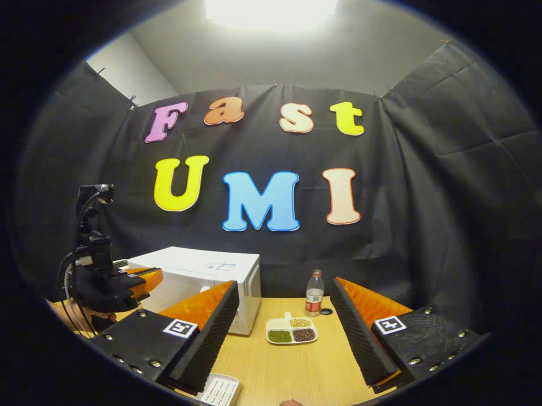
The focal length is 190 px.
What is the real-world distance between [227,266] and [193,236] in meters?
0.38

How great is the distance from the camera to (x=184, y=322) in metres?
0.07

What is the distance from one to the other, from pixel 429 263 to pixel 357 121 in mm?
926

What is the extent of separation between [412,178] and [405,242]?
1.169 ft

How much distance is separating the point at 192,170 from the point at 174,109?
560mm

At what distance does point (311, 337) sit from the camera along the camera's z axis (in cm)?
37.6

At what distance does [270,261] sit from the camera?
2.569 feet

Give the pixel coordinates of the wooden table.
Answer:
(286, 366)

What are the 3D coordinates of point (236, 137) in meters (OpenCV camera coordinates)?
(-0.181, -0.388, 0.879)

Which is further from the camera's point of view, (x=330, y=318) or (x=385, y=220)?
(x=385, y=220)

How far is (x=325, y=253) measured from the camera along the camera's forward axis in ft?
2.56

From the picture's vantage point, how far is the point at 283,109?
2.972ft

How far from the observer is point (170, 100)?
0.93 metres

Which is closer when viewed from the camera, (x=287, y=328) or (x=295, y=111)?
(x=287, y=328)

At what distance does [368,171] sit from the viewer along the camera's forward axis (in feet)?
2.69

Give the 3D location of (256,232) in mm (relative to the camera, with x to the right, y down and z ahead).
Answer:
(-66, 148, 805)

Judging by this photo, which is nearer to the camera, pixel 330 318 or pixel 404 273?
pixel 330 318

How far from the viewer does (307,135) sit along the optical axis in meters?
0.88
